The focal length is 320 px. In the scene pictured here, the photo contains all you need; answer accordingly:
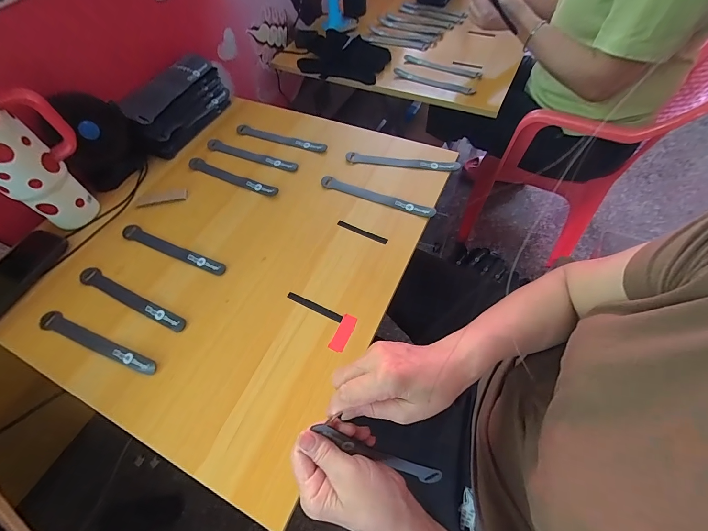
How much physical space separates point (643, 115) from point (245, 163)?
32.16 inches

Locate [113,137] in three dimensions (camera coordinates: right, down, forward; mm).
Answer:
(-413, -220, 547)

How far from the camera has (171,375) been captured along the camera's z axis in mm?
389

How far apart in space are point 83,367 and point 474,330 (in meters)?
0.48

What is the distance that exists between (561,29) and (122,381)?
952 mm

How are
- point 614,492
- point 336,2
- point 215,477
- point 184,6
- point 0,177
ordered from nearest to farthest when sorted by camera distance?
1. point 614,492
2. point 215,477
3. point 0,177
4. point 184,6
5. point 336,2

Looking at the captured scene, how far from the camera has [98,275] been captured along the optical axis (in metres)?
0.48

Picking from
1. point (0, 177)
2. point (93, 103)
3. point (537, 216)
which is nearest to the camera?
point (0, 177)

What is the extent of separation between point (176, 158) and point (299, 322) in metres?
0.42

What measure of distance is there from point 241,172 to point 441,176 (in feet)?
1.18

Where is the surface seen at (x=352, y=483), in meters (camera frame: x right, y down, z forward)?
(-0.001, 0.179, 0.262)

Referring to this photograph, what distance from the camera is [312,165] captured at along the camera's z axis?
1.920ft

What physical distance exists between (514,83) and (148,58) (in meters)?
0.85

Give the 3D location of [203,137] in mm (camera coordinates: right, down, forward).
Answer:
(-294, -251, 623)

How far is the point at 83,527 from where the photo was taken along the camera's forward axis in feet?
2.37

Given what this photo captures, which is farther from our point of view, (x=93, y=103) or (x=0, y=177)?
(x=93, y=103)

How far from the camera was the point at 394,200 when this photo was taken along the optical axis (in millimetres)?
516

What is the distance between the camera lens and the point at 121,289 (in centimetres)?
46.2

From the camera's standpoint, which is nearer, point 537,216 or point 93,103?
point 93,103

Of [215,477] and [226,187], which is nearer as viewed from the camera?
[215,477]

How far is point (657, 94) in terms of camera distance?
0.63m

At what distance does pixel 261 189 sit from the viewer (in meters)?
0.55

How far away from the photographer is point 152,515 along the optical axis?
2.123 feet
